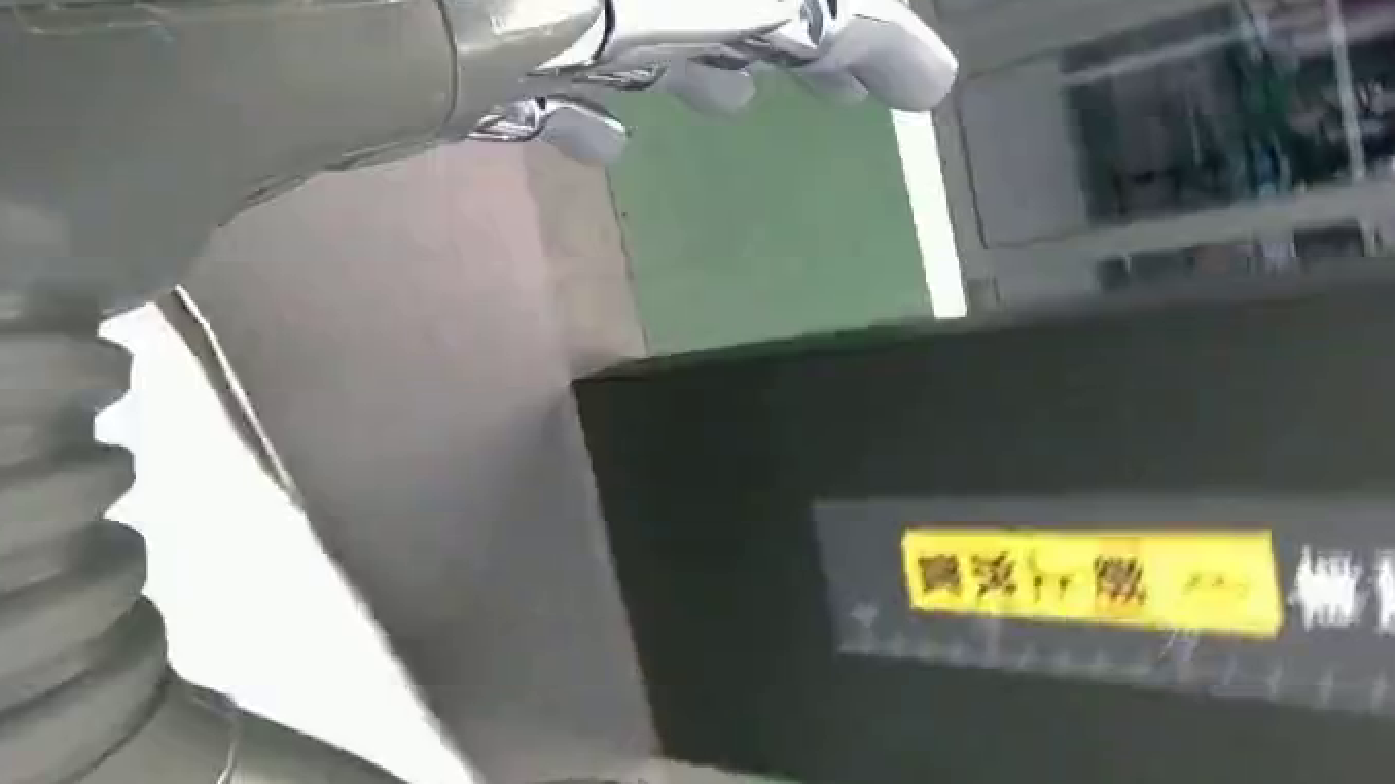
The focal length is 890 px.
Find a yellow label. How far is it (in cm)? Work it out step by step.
Pixel: (1171, 581)
Endpoints: (906, 582), (1278, 584)
Apparent size = √((1278 - 906)² + (584 - 582)²) = 372 px
True size ≈ 9.2 cm
Depth = focal length · true size / apparent size = 890 · 9.2 / 372 = 22.0 cm
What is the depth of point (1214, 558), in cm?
20.6
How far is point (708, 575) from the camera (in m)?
0.29
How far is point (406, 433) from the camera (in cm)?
25.9
